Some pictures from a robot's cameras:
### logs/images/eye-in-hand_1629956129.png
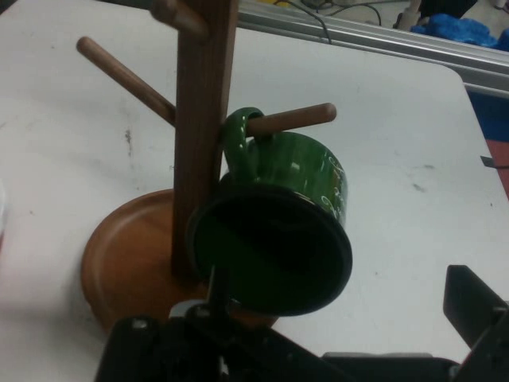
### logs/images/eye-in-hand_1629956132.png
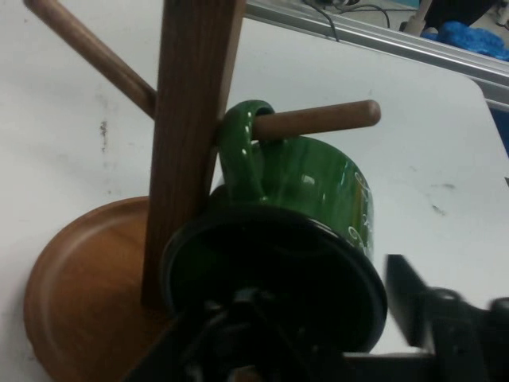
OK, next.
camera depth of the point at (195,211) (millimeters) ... 215
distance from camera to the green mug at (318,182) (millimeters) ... 198
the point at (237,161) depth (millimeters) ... 179
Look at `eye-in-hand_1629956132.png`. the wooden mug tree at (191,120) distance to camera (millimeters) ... 181
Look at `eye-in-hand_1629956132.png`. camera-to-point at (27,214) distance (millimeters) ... 320
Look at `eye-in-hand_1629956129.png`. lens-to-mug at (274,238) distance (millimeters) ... 306
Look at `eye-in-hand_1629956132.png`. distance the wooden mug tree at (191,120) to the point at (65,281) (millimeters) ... 142
